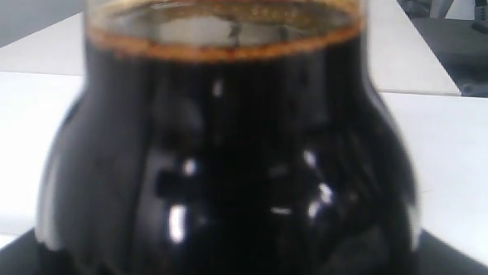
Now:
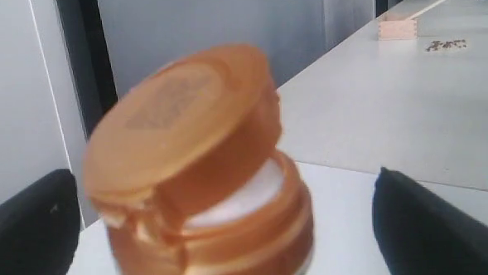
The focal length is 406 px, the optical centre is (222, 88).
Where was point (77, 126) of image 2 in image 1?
out of view
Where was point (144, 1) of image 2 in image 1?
out of view
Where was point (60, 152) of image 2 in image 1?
out of view
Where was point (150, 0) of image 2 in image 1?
out of view
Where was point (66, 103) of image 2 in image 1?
out of view
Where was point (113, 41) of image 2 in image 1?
out of view
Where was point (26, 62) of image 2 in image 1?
out of view
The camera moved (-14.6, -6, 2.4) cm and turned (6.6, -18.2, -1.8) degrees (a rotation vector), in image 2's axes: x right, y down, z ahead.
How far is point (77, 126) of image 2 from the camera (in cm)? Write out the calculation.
Same point in image 1: out of view, so can't triangulate
Depth by eye ≈ 101.3 cm
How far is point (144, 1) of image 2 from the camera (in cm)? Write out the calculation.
Same point in image 1: out of view, so can't triangulate
Depth by eye ≈ 104.1 cm
